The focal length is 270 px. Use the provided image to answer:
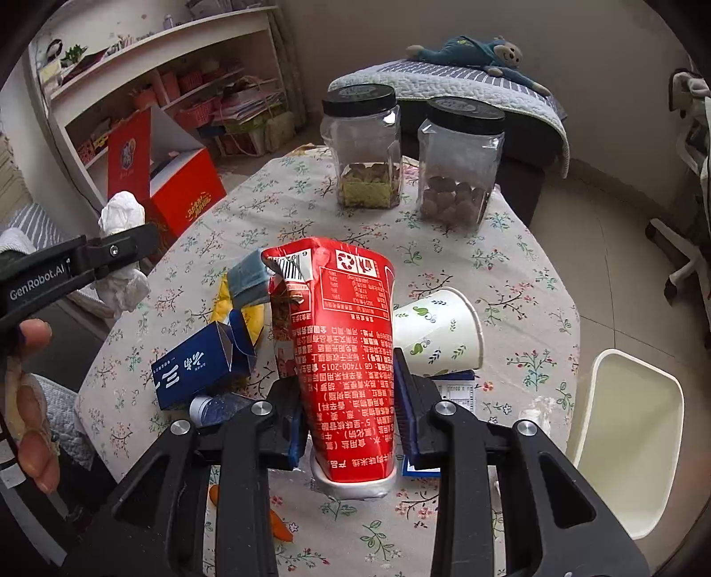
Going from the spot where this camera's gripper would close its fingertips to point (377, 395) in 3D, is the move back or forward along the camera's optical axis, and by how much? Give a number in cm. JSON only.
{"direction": "back", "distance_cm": 4.2}

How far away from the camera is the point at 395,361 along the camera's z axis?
0.108 m

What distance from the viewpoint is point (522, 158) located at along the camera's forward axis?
453 mm

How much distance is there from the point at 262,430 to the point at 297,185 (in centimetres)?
43.2

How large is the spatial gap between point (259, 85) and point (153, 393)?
1.249 meters

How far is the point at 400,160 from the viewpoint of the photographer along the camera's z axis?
0.337 meters

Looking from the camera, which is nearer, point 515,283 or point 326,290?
point 326,290

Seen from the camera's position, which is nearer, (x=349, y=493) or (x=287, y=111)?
(x=349, y=493)

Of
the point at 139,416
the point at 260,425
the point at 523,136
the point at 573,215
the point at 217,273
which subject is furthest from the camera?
the point at 573,215

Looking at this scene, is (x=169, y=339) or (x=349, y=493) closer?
(x=349, y=493)

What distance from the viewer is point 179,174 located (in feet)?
1.948

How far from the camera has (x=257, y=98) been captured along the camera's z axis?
36.68 inches

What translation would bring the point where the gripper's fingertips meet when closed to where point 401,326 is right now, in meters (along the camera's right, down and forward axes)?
(0.033, -0.009, 0.075)

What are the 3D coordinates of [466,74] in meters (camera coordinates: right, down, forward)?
(0.273, -0.535, 0.479)

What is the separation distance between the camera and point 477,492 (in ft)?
0.148

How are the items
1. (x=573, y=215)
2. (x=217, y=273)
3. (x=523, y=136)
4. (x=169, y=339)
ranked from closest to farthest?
(x=169, y=339) → (x=217, y=273) → (x=523, y=136) → (x=573, y=215)

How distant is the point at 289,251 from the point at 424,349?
5.56 inches

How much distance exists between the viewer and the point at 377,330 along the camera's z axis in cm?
9.6

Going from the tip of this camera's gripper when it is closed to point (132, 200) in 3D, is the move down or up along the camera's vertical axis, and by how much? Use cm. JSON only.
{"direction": "up", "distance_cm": 9.0}

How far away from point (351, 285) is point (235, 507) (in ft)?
0.252

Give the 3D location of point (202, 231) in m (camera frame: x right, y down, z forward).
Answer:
(-0.264, -0.102, 0.412)

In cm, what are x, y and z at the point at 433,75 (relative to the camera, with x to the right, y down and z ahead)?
(17.7, -49.5, 46.8)

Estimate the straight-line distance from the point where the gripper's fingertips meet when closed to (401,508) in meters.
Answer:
0.152

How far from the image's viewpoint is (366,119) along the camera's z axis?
0.270 m

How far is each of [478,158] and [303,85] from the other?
1294 mm

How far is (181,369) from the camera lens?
0.216 m

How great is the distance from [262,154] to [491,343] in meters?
1.279
